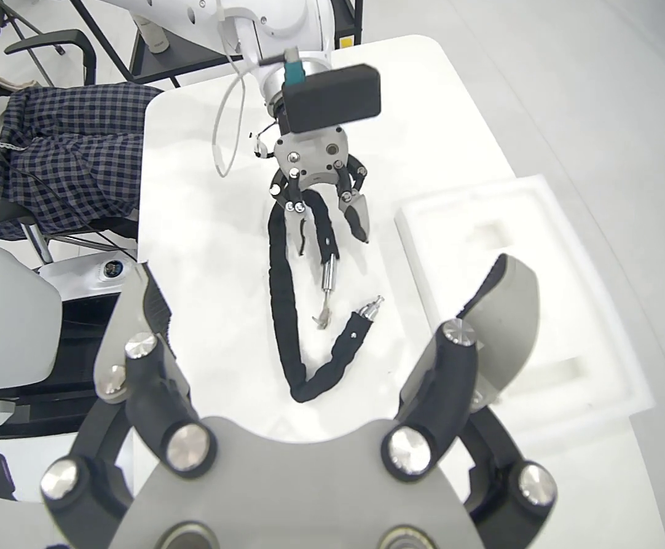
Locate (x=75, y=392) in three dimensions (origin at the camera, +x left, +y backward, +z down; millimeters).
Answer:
(613, -651, 287)

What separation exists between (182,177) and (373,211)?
13.15 inches

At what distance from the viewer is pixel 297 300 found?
1.349 ft

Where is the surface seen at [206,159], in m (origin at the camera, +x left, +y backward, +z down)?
(0.225, -0.485, -0.202)

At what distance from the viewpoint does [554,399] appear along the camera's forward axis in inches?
13.40

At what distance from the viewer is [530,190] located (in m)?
0.409

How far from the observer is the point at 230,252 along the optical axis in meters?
0.434

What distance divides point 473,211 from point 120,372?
42.9 centimetres

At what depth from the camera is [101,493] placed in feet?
0.204

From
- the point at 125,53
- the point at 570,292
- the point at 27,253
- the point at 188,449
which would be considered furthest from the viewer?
the point at 125,53

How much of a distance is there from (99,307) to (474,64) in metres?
1.907

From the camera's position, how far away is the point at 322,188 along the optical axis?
461mm

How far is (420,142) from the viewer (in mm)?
480

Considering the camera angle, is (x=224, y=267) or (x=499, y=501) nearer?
(x=499, y=501)

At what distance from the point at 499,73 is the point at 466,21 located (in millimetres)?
473

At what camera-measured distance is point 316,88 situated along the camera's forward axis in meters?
0.181

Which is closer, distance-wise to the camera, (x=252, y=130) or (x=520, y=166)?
(x=252, y=130)

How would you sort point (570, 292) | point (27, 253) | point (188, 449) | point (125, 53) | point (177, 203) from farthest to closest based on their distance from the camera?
point (125, 53), point (27, 253), point (177, 203), point (570, 292), point (188, 449)

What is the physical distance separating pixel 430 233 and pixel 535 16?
2.102 m

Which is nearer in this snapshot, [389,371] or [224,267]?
[389,371]

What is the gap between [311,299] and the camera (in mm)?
411

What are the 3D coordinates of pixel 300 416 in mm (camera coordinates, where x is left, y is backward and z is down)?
(41, -370, 175)

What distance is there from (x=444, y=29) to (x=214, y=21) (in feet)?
6.089
